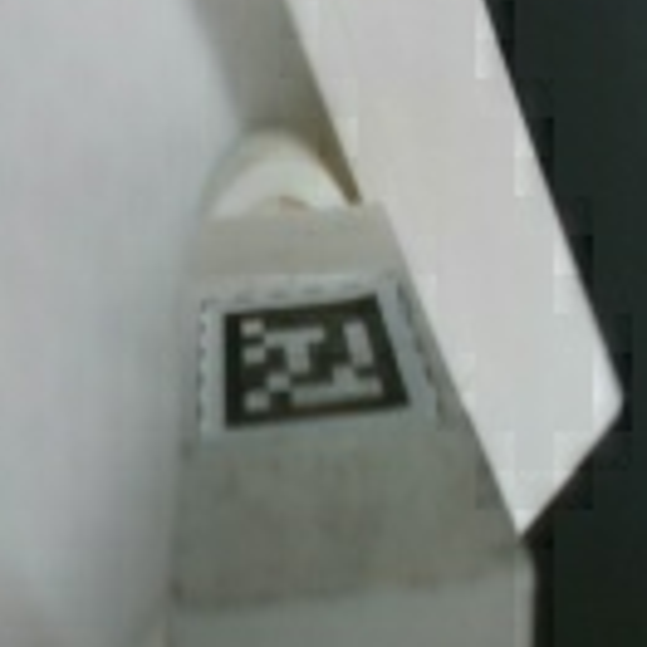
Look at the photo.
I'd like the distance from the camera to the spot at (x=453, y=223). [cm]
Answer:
Its depth is about 13.9 cm.
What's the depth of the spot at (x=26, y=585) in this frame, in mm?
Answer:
Around 168 mm.
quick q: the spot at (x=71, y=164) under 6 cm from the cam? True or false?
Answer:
False.
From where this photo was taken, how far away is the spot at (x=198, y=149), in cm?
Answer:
Its depth is about 15.9 cm.
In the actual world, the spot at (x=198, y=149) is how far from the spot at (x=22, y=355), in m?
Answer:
My estimate is 0.045 m.
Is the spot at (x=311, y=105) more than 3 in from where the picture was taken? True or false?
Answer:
True.
